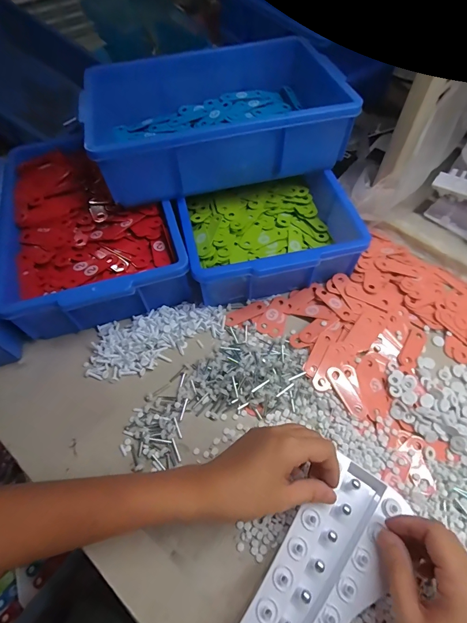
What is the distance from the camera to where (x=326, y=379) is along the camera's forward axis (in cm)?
41.2

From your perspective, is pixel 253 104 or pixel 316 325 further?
pixel 253 104

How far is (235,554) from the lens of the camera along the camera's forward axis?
0.33 meters

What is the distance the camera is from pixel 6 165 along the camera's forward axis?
51.7cm

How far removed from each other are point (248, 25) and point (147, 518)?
2.883 ft

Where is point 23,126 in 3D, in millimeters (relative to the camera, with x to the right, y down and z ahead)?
(-450, -397, 691)

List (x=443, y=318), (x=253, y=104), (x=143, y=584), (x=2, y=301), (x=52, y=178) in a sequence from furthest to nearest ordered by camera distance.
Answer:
(x=253, y=104) → (x=52, y=178) → (x=443, y=318) → (x=2, y=301) → (x=143, y=584)

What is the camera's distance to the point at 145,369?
439 mm

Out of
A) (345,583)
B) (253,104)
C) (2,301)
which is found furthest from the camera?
(253,104)

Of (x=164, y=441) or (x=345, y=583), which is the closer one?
(x=345, y=583)

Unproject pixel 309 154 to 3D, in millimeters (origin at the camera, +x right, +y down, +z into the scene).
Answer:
(111, -228, 468)

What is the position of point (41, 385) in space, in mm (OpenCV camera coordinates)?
(-254, 98, 428)

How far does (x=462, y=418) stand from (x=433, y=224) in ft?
1.02

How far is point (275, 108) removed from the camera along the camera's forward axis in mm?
551

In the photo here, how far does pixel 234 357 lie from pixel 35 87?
0.76 metres

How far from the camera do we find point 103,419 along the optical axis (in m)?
0.41

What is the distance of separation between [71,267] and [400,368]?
1.540ft

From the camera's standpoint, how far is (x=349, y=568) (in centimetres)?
29.7

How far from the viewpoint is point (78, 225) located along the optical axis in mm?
480

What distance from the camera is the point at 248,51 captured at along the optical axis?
53.5 centimetres

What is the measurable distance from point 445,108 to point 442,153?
0.06 meters

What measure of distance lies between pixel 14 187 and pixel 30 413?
0.34 m

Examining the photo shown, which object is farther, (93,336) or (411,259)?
(411,259)
